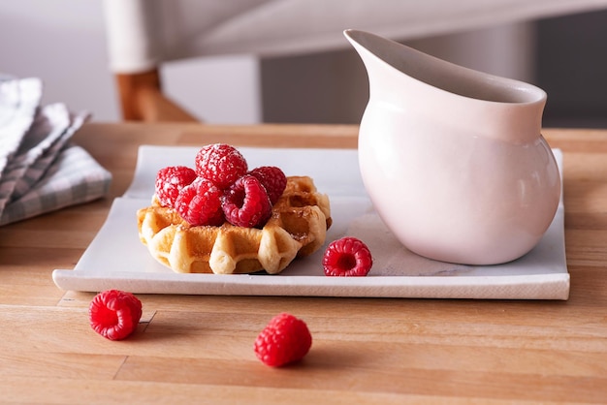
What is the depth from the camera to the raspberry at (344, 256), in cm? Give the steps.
Edge pixels: (322, 261), (373, 261)
Real size across the line of sight ~ 2.3 cm
Apparent size = 373 - 322 = 51 px
Focal length ~ 1410 px
Depth = focal length * real size / apparent size = 1410 * 2.3 / 51 = 63.6 cm
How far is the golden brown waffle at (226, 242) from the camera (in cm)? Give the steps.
Edge pixels: (142, 243), (331, 215)
Real size across the line of sight ~ 8.8 cm
Apparent size = sqrt((331 - 142)**2 + (243 - 215)**2) = 191 px
Depth = focal length * real size / apparent size = 1410 * 8.8 / 191 = 65.0 cm
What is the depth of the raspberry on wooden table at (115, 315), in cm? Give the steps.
Edge pixels: (88, 315), (141, 315)
Real size across the line of sight ~ 2.3 cm
Apparent size = 141 - 88 = 53 px
Depth = focal length * real size / apparent size = 1410 * 2.3 / 53 = 61.2 cm
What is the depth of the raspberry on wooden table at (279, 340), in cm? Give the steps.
Edge pixels: (254, 340), (312, 340)
Real size across the line of sight ~ 2.4 cm
Apparent size = 312 - 254 = 58 px
Depth = focal length * real size / apparent size = 1410 * 2.4 / 58 = 58.3 cm
